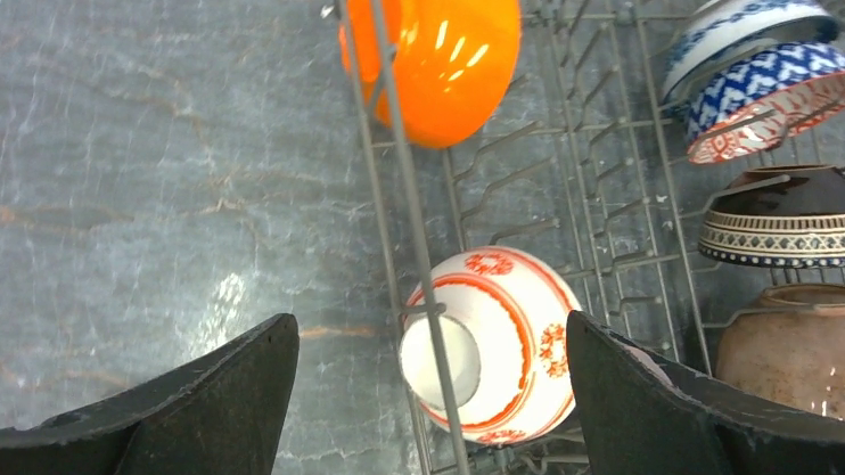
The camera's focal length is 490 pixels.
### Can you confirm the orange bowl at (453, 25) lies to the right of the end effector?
yes

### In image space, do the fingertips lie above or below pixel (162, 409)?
The fingertips appear above pixel (162, 409) in the picture.

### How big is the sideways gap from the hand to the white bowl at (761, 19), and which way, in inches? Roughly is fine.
Looks like 9 inches to the right.

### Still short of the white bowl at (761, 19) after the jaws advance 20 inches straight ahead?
no

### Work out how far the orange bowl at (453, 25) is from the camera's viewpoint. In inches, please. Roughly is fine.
Depth: 10 inches.

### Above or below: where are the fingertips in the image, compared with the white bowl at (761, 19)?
The fingertips appear below the white bowl at (761, 19) in the image.

